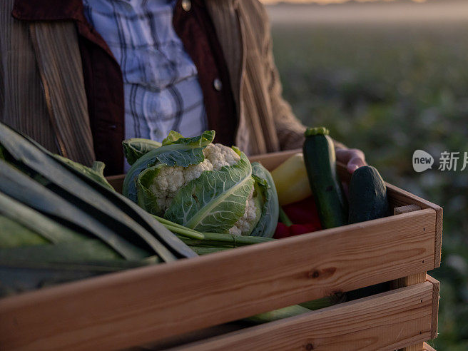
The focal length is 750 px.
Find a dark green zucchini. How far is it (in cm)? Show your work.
Pixel: (365, 211)
Endpoints: (367, 165), (368, 295)
Apparent size = √((368 − 367)² + (295 − 165)²) = 130 px
Real size ≈ 17.4 cm
Depth = focal length × real size / apparent size = 750 × 17.4 / 130 = 100.4 cm
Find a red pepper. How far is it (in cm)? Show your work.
Pixel: (297, 216)
Endpoints: (273, 235), (316, 208)
Apparent size = √((316 − 273)² + (235 − 208)²) = 51 px
Real size ≈ 7.5 cm
Depth = focal length × real size / apparent size = 750 × 7.5 / 51 = 110.3 cm
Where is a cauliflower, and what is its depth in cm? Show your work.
Pixel: (192, 172)
Endpoints: (160, 170), (252, 196)
Apparent size = √((252 − 160)² + (196 − 170)²) = 96 px
Real size ≈ 12.6 cm
Depth = focal length × real size / apparent size = 750 × 12.6 / 96 = 98.4 cm
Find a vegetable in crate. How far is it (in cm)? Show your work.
Pixel: (204, 186)
Endpoints: (133, 166), (277, 207)
Apparent size = √((277 − 133)² + (207 − 166)²) = 150 px
Real size ≈ 19.6 cm
Depth = focal length × real size / apparent size = 750 × 19.6 / 150 = 98.0 cm
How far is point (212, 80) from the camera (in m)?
1.311
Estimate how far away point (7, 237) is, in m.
0.782
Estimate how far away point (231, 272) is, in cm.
83.3
